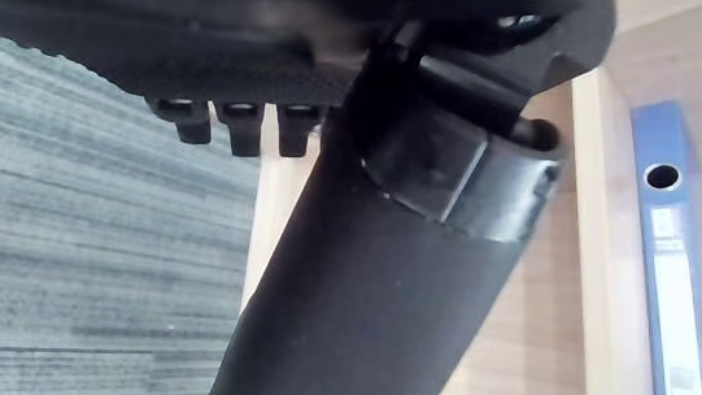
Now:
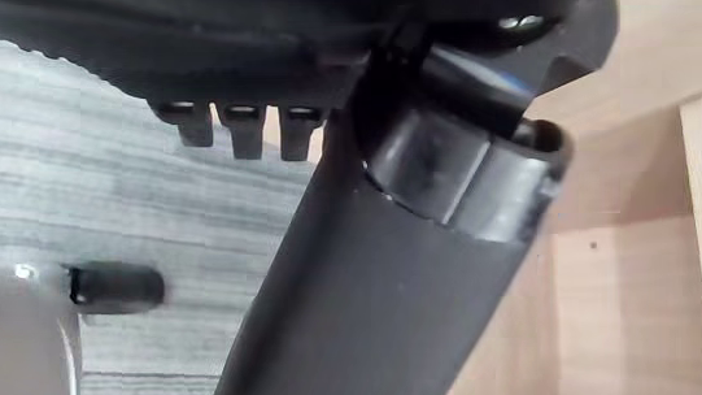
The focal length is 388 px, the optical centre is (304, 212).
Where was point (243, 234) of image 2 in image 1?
[84, 170]
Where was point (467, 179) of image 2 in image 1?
moved
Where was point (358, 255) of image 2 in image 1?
moved
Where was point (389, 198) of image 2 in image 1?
moved
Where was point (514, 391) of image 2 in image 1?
hidden
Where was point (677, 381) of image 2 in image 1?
[513, 345]
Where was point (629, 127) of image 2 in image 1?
hidden
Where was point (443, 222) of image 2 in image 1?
moved
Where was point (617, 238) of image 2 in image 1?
hidden
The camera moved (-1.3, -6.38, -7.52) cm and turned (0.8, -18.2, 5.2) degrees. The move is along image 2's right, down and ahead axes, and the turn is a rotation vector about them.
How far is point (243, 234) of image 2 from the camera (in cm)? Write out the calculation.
Same point in image 1: (84, 170)
Lens distortion: small
Corrected for the turn = (84, 170) rotated by (-0.8, 18.2, -5.2) degrees = (224, 193)
Parallax in y = 193 - 234 = -41 px
Pixels from centre = 193 - 212 = -19 px
Depth = (focal length * move down - pixels from centre * move ahead) / parallax = (388 * (-6.38) - (-19) * (-7.52)) / (-41) = (-2475.44 - 142.88) / (-41) = -2618.32 / (-41) = 63.9 cm
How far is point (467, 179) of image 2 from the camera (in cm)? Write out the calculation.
Same point in image 1: it moved, so can't triangulate
Depth by eye: about 4.7 cm
